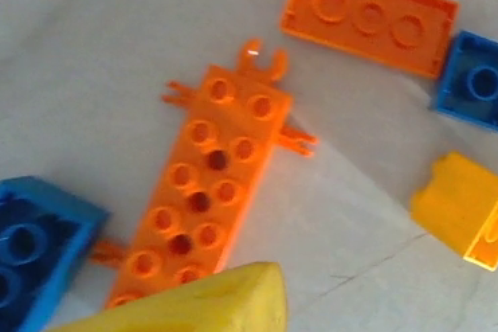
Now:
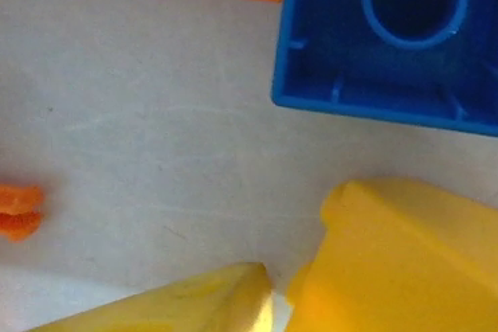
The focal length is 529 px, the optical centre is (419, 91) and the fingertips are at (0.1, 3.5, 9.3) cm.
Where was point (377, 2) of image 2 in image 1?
[473, 82]
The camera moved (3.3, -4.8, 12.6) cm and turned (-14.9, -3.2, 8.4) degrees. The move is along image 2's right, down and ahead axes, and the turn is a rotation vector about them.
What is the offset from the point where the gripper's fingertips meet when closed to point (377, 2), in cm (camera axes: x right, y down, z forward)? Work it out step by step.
In image 1: (473, 82)
Lens distortion: small
Without the rotation = (473, 82) rotated by (14.9, 3.2, -8.4) degrees = (494, -70)
Parallax in x = 494 - 377 = 117 px
Pixels from centre = 494 - 419 = 75 px
Depth = (focal length · move right - pixels from centre · move ahead) / parallax = (529 · 3.3 - 75 · 12.6) / 117 = (1745.7 - 945) / 117 = 800.7 / 117 = 6.8 cm
Right of the camera = (x - centre x) · depth / focal length = (377 - 419) · 6.8 / 529 = -0.5 cm
Down from the camera = (y - centre y) · depth / focal length = (2 - 91) · 6.8 / 529 = -1.1 cm
Offset = (right, down, depth) - fingertips = (-0.5, -1.1, 6.8) - (0.1, 3.5, 9.3) = (-0.6, -4.6, -2.5) cm
If I closed now, would that point be between the fingertips? no
